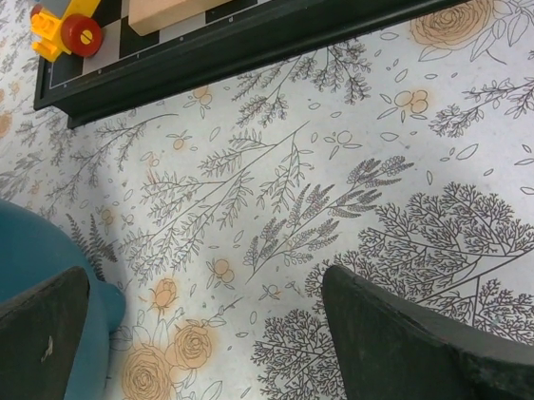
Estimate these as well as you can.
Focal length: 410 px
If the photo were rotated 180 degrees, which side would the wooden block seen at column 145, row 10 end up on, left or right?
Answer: Right.
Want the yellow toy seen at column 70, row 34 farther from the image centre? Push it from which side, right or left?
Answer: Right.
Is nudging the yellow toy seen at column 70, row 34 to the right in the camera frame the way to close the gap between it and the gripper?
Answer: Yes.
